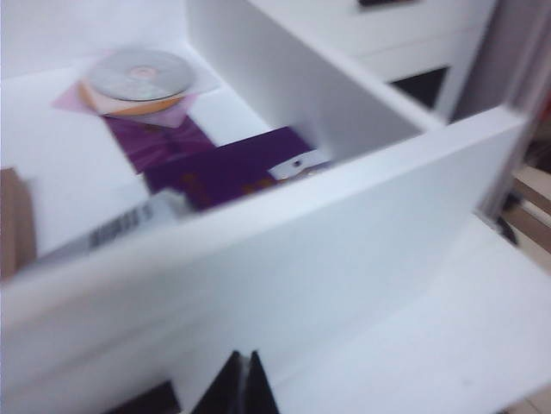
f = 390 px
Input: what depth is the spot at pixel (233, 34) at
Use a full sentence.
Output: In camera coordinates, the spot at pixel (233, 34) has a depth of 43.2 cm.
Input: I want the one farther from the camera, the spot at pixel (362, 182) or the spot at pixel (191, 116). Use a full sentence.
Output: Depth comparison of the spot at pixel (362, 182) and the spot at pixel (191, 116): the farther is the spot at pixel (191, 116).
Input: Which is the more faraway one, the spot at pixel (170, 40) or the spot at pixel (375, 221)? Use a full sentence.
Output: Given the spot at pixel (170, 40) and the spot at pixel (375, 221), the farther one from the lens is the spot at pixel (170, 40).
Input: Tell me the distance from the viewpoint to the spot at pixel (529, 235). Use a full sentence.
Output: Measured from the camera, the spot at pixel (529, 235) is 165.4 cm away.
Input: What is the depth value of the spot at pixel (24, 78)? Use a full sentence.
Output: Measured from the camera, the spot at pixel (24, 78) is 46.2 cm away.
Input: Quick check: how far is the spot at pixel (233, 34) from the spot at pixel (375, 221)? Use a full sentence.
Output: The spot at pixel (233, 34) and the spot at pixel (375, 221) are 31.5 cm apart.
